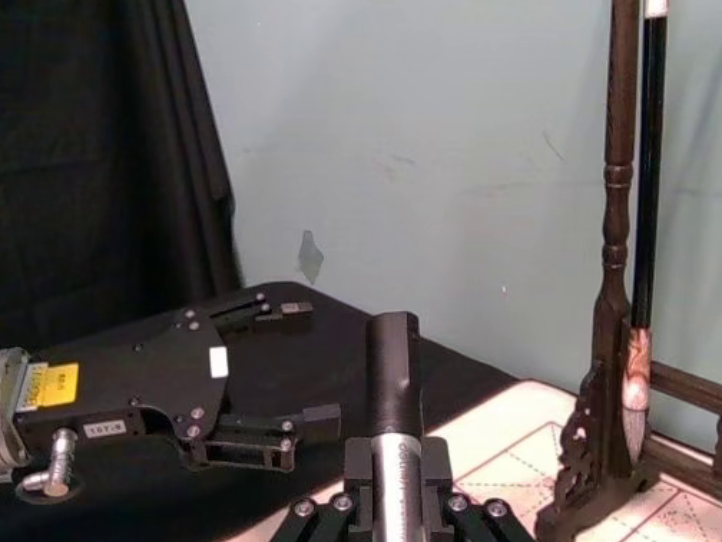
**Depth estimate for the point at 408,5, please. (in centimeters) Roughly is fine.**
Roughly 49 cm.

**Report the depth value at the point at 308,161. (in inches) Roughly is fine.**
Roughly 27 in.

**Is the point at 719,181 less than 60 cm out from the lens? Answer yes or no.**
Yes.

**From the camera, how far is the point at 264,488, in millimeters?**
Roughly 390 mm.

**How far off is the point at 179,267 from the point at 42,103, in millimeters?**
Roughly 284 mm.

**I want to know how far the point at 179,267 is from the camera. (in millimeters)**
Roughly 861 mm.

